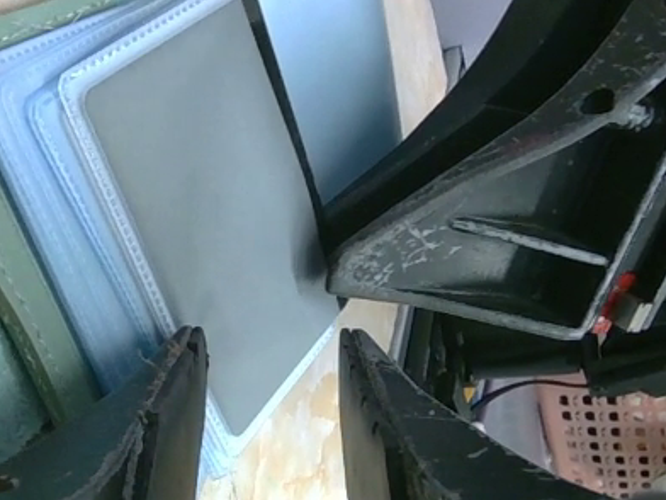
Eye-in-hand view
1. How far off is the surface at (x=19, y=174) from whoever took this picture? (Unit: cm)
It's about 11.1 centimetres away.
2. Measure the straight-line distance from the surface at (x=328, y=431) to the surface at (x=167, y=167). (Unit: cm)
Around 13.4 centimetres, point to point.
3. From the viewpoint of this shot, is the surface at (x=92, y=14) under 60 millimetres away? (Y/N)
N
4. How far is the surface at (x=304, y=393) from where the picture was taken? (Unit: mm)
It's 232 millimetres away.
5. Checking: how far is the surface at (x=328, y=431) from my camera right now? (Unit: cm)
24.7 centimetres.
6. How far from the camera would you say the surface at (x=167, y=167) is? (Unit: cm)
14.1 centimetres from the camera.
